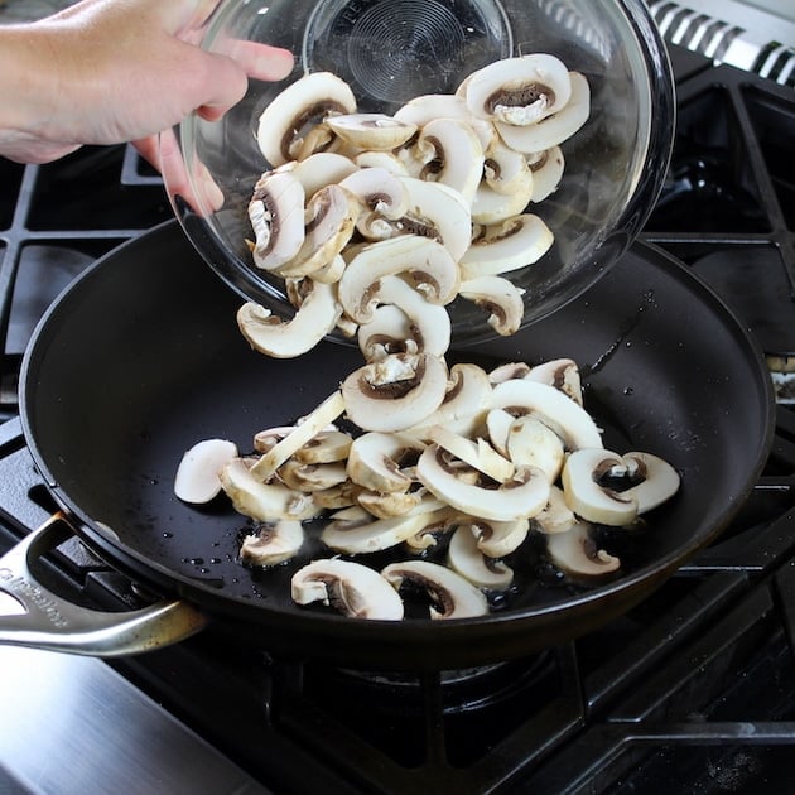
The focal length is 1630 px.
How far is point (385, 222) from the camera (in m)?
0.613
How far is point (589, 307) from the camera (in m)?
0.739
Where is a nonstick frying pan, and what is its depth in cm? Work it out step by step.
Pixel: (208, 380)
Opposite edges: (25, 430), (764, 449)
Span in the image = √((764 − 25)² + (449 − 430)²) = 739 px
Real span ≈ 30.9 cm
Depth = focal length × real span / span in the image = 1630 × 30.9 / 739 = 68.2 cm
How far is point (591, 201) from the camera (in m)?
0.659
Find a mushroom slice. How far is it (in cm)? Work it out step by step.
Pixel: (482, 496)
Opposite edges: (417, 472), (545, 504)
Span in the image = √((545 − 417)² + (504 − 472)²) = 132 px
Real span ≈ 5.1 cm
Depth = focal length × real span / span in the image = 1630 × 5.1 / 132 = 63.0 cm
